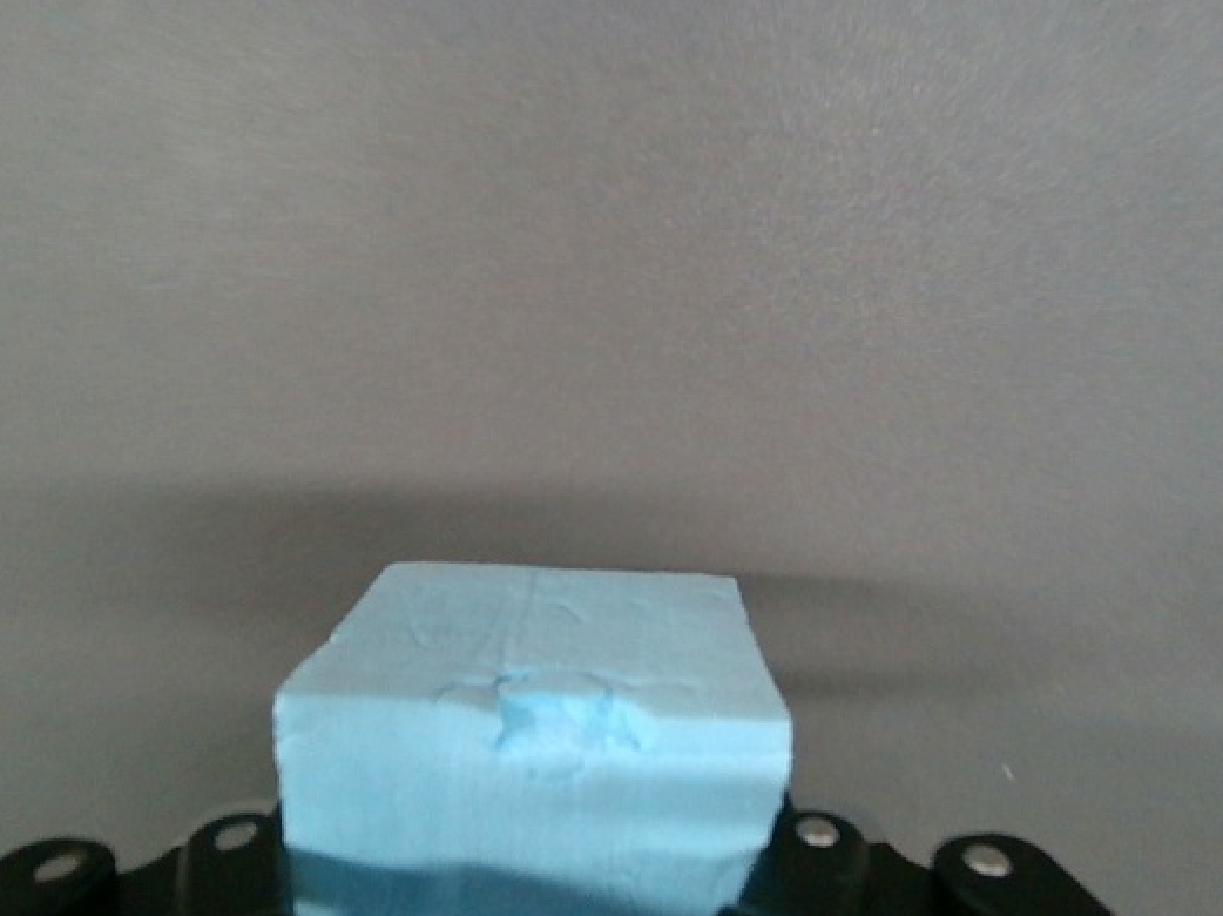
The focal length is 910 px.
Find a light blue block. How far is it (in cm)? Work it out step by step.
Position in the image: (534, 764)
Edges: (282, 782), (787, 782)
Size in the image = 787 - 282 = 505 px
Real size ≈ 5.7 cm
Depth = focal length · real size / size in the image = 910 · 5.7 / 505 = 10.3 cm
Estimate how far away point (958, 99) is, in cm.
19.9
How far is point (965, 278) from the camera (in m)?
0.203
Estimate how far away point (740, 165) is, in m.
0.204
